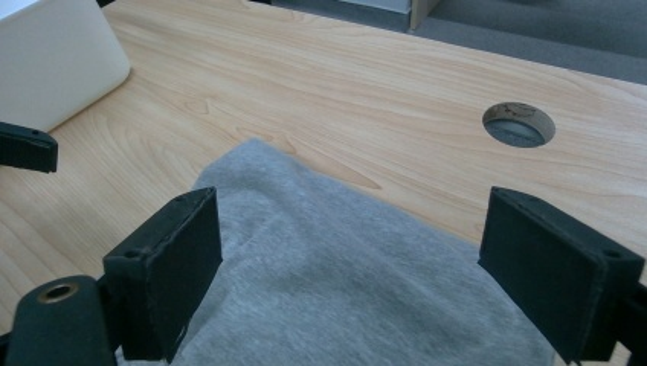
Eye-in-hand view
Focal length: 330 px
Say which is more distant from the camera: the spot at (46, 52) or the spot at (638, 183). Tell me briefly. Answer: I'd go with the spot at (46, 52).
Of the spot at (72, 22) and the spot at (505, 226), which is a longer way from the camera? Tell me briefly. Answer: Looks like the spot at (72, 22).
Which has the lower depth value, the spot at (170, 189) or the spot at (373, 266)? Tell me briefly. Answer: The spot at (373, 266) is nearer the lens.
